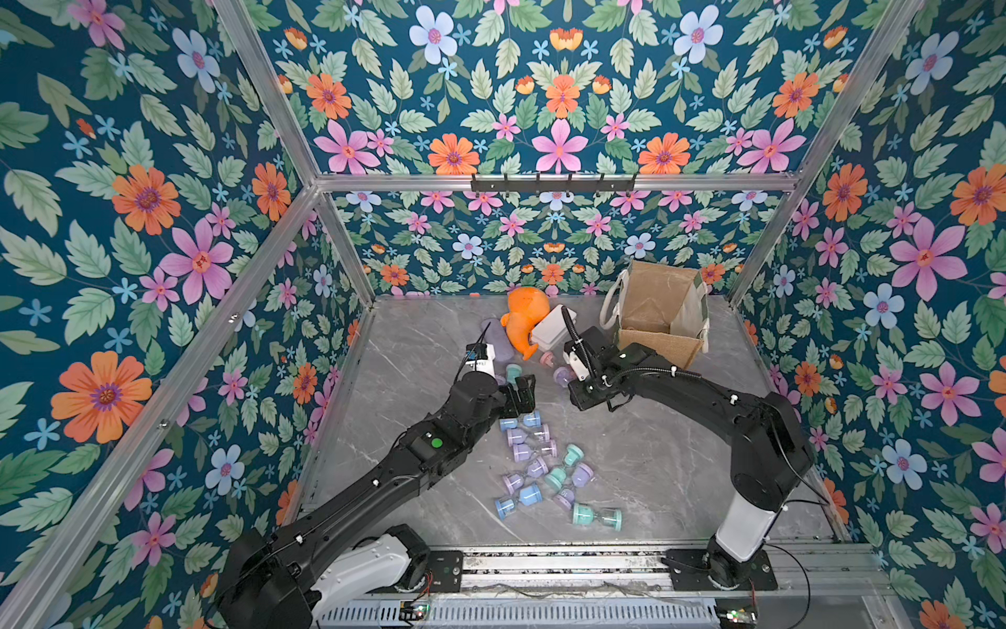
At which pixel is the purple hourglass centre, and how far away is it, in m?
(513, 481), 0.832 m
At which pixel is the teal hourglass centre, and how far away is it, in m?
(574, 453), 0.883 m
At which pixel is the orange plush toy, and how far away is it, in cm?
(527, 306), 110.3 cm
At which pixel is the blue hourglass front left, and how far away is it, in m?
(498, 502), 0.809 m
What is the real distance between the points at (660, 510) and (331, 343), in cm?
94.3
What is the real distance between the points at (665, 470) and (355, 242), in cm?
102.4
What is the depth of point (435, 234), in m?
1.09
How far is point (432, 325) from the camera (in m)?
1.16
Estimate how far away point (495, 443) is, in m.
0.93
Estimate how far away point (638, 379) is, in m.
0.61
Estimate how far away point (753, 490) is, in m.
0.49
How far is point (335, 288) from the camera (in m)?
1.09
